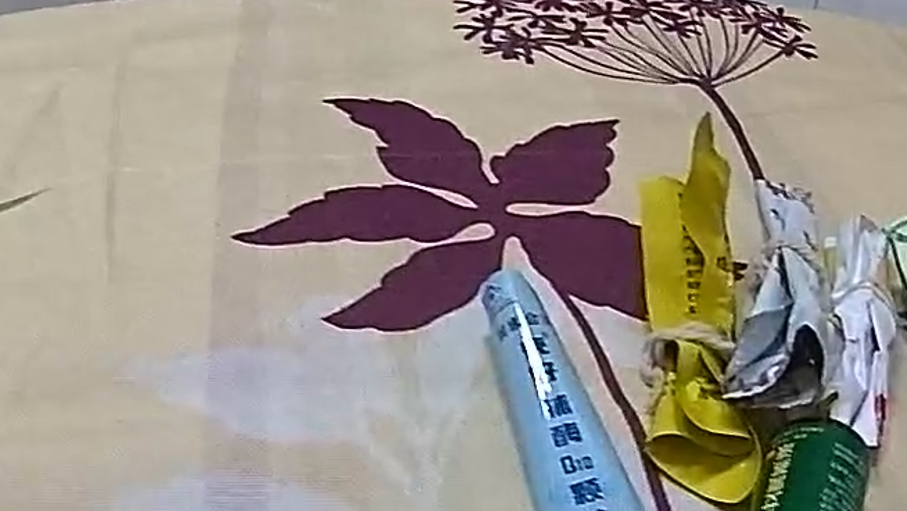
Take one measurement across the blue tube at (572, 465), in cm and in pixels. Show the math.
Real size ≈ 1.8 cm
Edge pixels: (526, 478), (615, 454)
Size in pixels = √((615 - 526)² + (478 - 454)²) = 92 px
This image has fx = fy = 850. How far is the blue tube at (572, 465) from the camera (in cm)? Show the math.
Distance from the camera = focal length × real size / size in pixels = 850 × 1.8 / 92 = 16.6 cm
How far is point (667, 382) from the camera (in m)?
0.176
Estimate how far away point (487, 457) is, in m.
0.176
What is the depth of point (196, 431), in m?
0.181
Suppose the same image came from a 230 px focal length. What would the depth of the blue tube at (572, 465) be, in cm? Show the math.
Distance from the camera = focal length × real size / size in pixels = 230 × 1.8 / 92 = 4.5 cm
